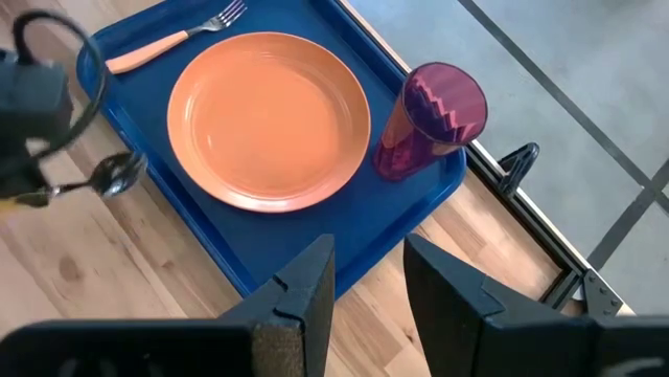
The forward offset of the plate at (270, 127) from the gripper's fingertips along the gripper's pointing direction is thirty-six centimetres.
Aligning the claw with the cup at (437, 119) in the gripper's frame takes eight centimetres right and zero centimetres up.
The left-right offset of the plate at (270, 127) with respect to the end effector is eleven centimetres left.
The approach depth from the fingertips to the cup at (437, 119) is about twenty-three centimetres.
